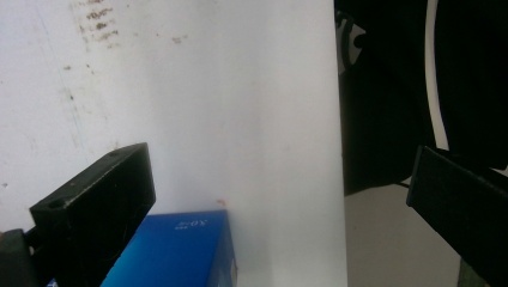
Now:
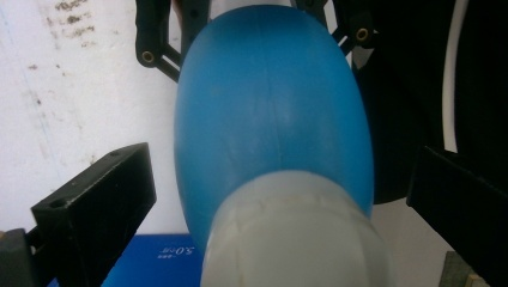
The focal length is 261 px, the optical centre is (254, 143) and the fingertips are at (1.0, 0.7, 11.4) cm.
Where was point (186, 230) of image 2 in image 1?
[200, 208]
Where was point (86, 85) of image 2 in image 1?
[111, 81]
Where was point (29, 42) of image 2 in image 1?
[65, 47]
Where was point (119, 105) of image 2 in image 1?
[139, 97]
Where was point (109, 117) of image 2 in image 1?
[130, 108]
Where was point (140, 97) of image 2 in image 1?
[156, 88]
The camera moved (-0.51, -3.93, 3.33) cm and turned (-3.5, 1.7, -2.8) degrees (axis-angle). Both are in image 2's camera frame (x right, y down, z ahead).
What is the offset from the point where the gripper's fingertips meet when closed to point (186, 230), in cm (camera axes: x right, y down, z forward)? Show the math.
Same point in image 1: (200, 208)
Lens distortion: small
With the camera's turn undone = (200, 208) rotated by (3.5, -1.7, 2.8) degrees = (190, 189)
Shift in y = 189 - 230 = -41 px
Pixels from centre = 189 - 143 = 46 px
Depth = (focal length × move down - pixels from centre × move ahead) / shift = (261 × (-3.93) - 46 × 3.33) / (-41) = (-1025.73 - 153.18) / (-41) = -1178.91 / (-41) = 28.8 cm
Right of the camera = (x - centre x) × depth / focal length = (186 - 254) × 28.8 / 261 = -7.5 cm
Down from the camera = (y - centre y) × depth / focal length = (230 - 143) × 28.8 / 261 = 9.6 cm
Offset = (right, down, depth) - fingertips = (-7.5, 9.6, 28.8) - (1.0, 0.7, 11.4) = (-8.5, 8.9, 17.4) cm
Between the fingers? no
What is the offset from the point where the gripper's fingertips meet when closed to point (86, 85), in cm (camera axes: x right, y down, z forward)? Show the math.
Same point in image 1: (111, 81)
Lens distortion: small
With the camera's turn undone = (111, 81) rotated by (3.5, -1.7, 2.8) degrees = (102, 55)
Shift in y = 55 - 85 = -30 px
Pixels from centre = 55 - 143 = -88 px
Depth = (focal length × move down - pixels from centre × move ahead) / shift = (261 × (-3.93) - (-88) × 3.33) / (-30) = (-1025.73 - (-293.04)) / (-30) = -732.69 / (-30) = 24.4 cm
Right of the camera = (x - centre x) × depth / focal length = (86 - 254) × 24.4 / 261 = -15.7 cm
Down from the camera = (y - centre y) × depth / focal length = (85 - 143) × 24.4 / 261 = -5.4 cm
Offset = (right, down, depth) - fingertips = (-15.7, -5.4, 24.4) - (1.0, 0.7, 11.4) = (-16.7, -6.1, 13.0) cm
Between the fingers? no
